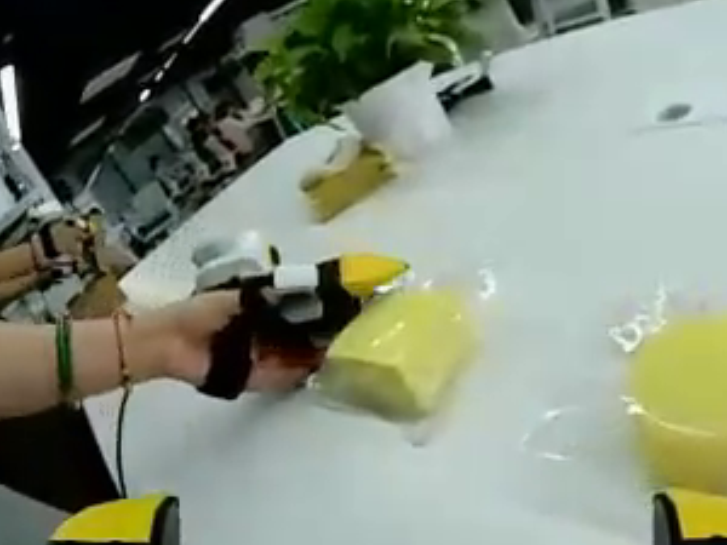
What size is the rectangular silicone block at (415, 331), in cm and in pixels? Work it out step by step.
Actual size ≈ 10.4 cm
Edges: (363, 410), (445, 287)
Size in the image = √((445 − 363)² + (410 − 287)²) = 148 px
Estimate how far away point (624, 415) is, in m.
0.24
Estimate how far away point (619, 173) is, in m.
0.43
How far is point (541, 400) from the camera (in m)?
0.28
